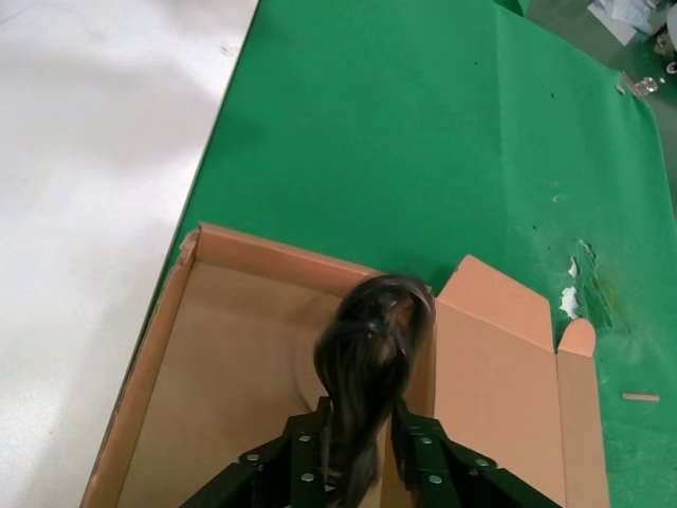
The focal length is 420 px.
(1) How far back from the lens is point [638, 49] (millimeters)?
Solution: about 2357 mm
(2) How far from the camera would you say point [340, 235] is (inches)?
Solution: about 14.2 in
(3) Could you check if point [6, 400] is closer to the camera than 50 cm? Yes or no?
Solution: yes
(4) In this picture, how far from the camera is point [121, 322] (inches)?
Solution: about 10.6 in
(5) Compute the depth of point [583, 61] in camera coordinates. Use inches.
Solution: about 24.1 in
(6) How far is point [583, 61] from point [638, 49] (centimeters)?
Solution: about 238.5 cm
